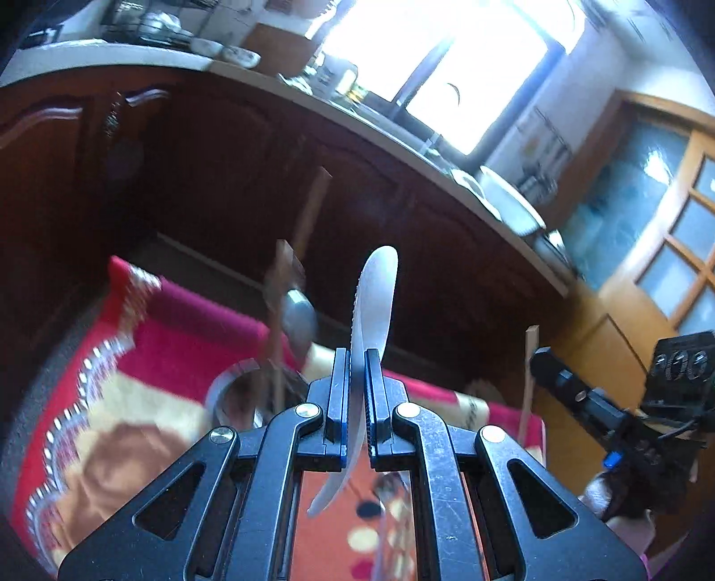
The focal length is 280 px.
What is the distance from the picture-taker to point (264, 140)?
748mm

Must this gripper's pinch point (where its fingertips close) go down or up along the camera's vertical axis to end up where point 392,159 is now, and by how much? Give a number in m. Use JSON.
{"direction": "up", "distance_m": 0.449}

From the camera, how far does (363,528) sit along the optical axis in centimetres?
23.3

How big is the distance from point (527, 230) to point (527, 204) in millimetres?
184

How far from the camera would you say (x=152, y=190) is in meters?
0.77

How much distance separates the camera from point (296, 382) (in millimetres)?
201

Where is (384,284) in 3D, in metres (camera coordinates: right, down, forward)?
(0.015, -0.004, 0.128)

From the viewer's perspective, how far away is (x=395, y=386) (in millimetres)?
98

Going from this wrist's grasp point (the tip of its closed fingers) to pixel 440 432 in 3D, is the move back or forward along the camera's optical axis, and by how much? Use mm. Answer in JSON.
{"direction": "back", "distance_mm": 61}

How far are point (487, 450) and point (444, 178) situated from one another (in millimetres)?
884

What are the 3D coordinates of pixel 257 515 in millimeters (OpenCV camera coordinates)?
(-20, 47, 42)

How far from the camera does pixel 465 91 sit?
1084mm

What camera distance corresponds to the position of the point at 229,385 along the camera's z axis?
0.561 ft

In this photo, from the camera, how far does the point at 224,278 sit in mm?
1048

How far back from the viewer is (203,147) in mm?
743

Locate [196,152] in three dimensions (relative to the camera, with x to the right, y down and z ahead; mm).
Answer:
(-543, -486, 749)

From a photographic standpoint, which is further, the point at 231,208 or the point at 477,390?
the point at 477,390

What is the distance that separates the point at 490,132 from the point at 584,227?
74.9cm

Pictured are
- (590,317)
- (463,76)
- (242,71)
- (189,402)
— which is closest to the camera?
(189,402)

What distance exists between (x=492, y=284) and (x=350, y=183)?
68.9 centimetres

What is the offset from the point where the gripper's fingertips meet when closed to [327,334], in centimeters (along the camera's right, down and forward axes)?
(-10.9, 14.1, 102.5)

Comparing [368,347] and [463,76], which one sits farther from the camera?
[463,76]

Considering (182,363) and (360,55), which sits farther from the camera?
(360,55)

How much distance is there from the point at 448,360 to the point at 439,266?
1.869ft

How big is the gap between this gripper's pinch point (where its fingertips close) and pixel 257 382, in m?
0.09

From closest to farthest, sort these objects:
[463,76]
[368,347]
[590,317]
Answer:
1. [368,347]
2. [590,317]
3. [463,76]

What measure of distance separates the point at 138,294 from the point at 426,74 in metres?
1.50
